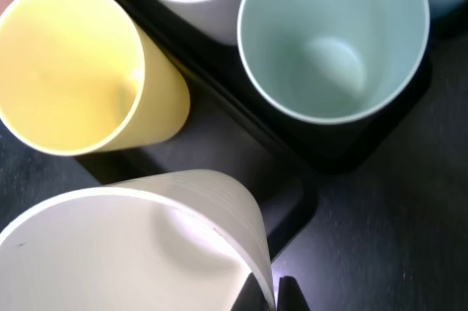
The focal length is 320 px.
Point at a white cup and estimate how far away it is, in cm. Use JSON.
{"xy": [117, 267], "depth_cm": 11.6}
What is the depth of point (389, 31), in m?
0.16
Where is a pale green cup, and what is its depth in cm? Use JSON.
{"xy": [332, 52], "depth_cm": 21.3}
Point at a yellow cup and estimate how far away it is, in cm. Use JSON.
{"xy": [89, 92], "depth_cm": 19.7}
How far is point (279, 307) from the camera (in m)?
0.08
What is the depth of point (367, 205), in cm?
22.0
